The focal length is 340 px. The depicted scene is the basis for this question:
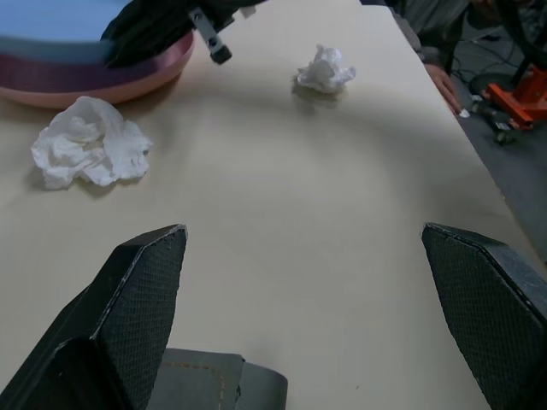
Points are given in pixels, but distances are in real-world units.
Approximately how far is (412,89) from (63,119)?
29.7cm

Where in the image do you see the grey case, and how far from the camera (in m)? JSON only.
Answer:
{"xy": [214, 379], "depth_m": 0.113}

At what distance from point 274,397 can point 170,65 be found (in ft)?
0.859

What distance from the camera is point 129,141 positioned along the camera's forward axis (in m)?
0.232

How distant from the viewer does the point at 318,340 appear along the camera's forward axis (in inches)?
6.13

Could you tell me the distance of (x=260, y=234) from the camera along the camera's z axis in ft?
0.647

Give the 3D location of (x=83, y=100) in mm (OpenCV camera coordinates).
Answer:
(-122, -70, 214)

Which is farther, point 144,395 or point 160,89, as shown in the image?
point 160,89

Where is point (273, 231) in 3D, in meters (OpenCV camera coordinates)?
(0.000, 0.013, 0.199)

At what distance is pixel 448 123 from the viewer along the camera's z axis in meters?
0.289

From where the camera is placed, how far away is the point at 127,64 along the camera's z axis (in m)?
0.259

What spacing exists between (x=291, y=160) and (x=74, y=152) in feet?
0.476

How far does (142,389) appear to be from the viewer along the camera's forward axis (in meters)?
0.068

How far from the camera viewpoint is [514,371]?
6.3cm

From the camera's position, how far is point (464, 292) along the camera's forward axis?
0.261 ft

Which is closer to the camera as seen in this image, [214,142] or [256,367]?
[256,367]

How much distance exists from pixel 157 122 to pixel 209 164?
6.8 cm

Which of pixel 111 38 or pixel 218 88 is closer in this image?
pixel 111 38
